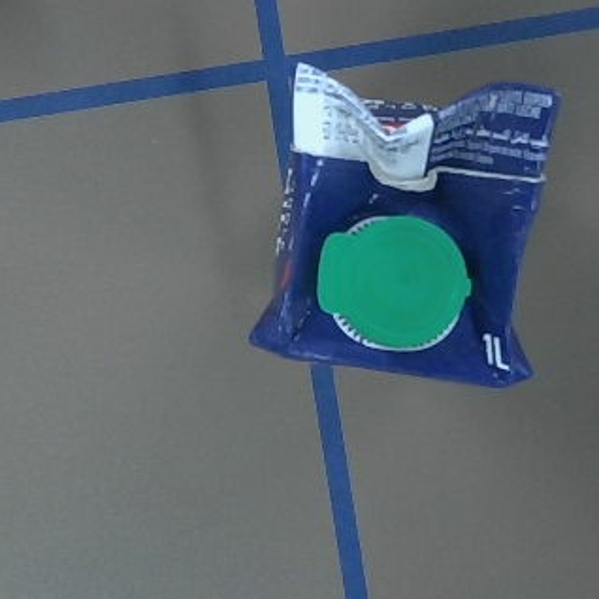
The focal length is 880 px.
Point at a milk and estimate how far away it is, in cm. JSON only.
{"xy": [405, 259], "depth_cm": 20.4}
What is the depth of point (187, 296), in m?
0.40
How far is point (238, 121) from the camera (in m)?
0.40
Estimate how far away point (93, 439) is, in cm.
39.7
